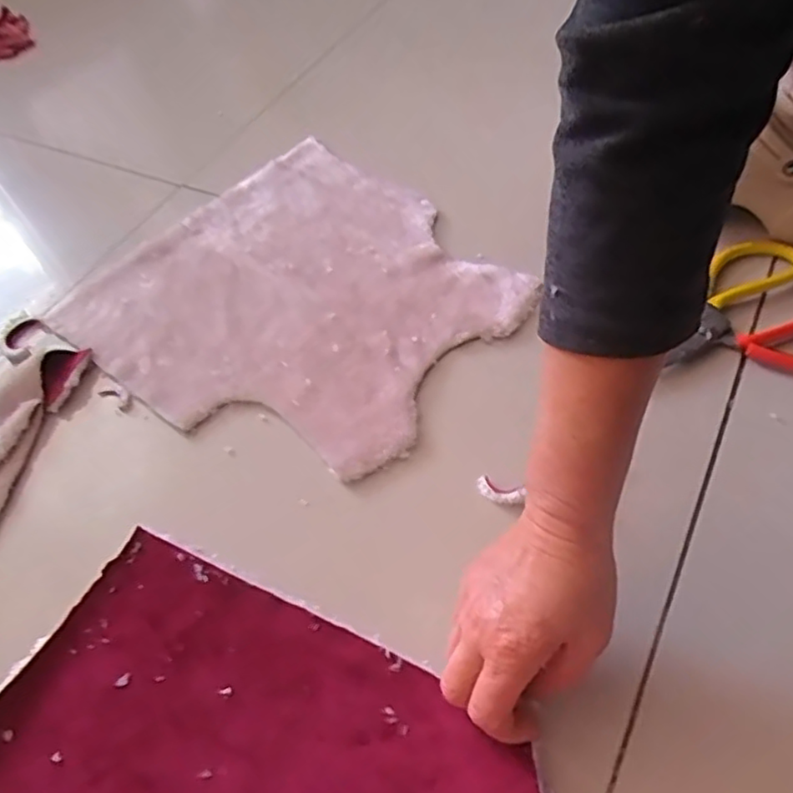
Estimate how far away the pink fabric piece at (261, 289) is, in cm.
56.7
